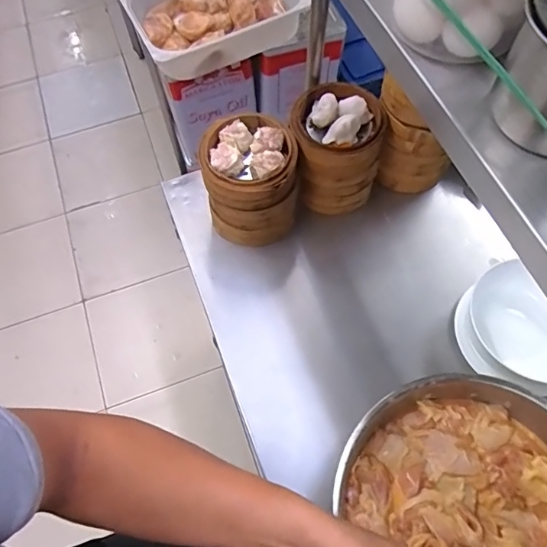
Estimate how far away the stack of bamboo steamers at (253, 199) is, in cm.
77.8
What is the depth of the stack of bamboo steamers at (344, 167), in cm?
80.1
